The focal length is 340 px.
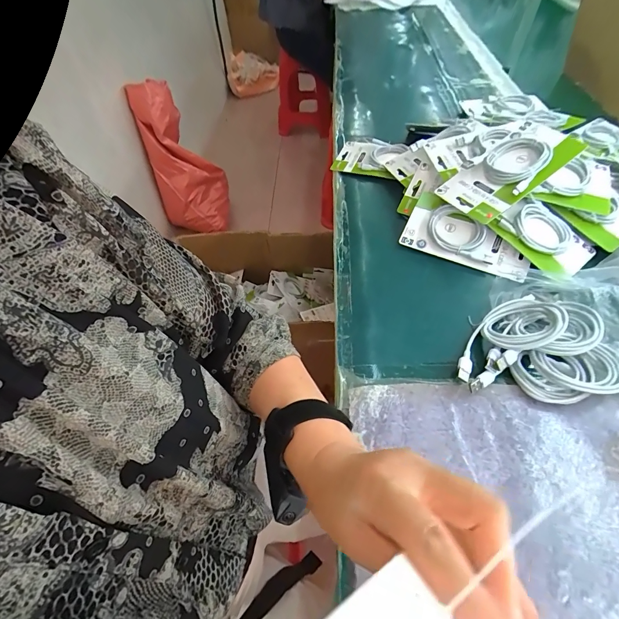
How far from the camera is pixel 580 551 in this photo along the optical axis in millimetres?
283

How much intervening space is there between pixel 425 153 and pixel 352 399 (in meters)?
0.440

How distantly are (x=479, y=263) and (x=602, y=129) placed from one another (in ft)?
1.560

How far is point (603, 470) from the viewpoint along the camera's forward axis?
12.59 inches

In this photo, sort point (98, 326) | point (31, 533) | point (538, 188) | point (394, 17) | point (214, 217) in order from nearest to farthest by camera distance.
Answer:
1. point (31, 533)
2. point (98, 326)
3. point (538, 188)
4. point (394, 17)
5. point (214, 217)

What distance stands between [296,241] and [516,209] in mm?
575

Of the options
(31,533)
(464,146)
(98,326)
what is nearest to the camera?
(31,533)

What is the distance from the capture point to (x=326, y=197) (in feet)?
5.033

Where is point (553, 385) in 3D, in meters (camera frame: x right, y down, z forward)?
(0.257, 0.081, 0.357)

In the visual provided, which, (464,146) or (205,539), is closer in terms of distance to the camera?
(205,539)

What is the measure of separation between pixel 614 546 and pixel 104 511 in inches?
15.41

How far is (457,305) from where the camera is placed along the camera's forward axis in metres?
0.451

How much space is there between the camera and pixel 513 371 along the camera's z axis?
0.373 m

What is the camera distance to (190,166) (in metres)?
1.555

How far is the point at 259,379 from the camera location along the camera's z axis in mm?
310

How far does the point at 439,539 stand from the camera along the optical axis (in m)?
0.143

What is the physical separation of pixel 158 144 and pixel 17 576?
159.6cm

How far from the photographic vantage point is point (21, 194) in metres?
0.175

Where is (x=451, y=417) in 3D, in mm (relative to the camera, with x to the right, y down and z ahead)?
(149, 113, 356)

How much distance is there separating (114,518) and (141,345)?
10.0cm

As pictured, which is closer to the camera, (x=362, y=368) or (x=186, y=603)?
(x=186, y=603)

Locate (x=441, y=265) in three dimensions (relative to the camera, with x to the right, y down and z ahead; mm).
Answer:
(193, -65, 497)

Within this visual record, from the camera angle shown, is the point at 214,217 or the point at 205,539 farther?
the point at 214,217
